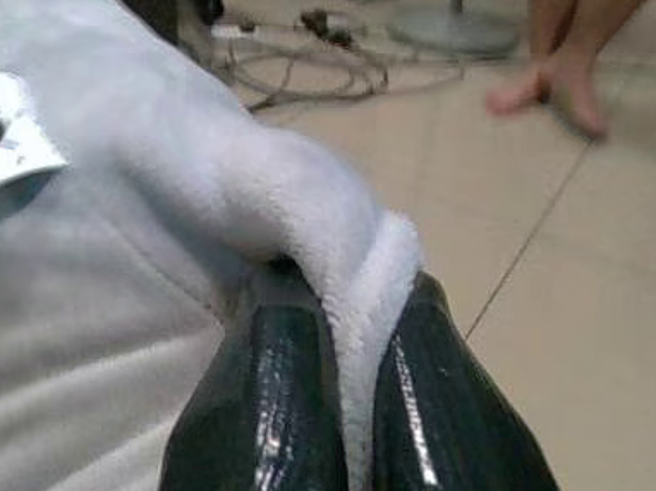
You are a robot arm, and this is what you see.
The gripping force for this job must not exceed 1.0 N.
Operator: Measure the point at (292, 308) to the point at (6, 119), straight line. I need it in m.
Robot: approximately 0.09 m
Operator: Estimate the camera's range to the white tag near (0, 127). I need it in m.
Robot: approximately 0.13 m
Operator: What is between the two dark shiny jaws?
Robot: A fold of fluffy, pale grey fabric is between the jaws.
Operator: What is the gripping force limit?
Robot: The gripping force limit is 1.0 N.
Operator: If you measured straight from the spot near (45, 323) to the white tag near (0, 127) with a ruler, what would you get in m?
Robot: approximately 0.04 m
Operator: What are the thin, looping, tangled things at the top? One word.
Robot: Cables
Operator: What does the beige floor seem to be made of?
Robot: The floor seems to be made of tiles.
